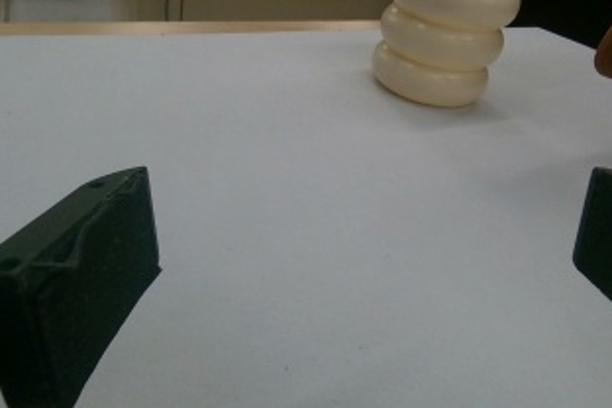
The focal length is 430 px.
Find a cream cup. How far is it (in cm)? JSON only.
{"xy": [442, 48], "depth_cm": 32.8}
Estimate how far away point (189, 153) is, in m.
0.247
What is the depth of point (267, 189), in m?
0.231
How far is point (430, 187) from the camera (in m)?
0.259
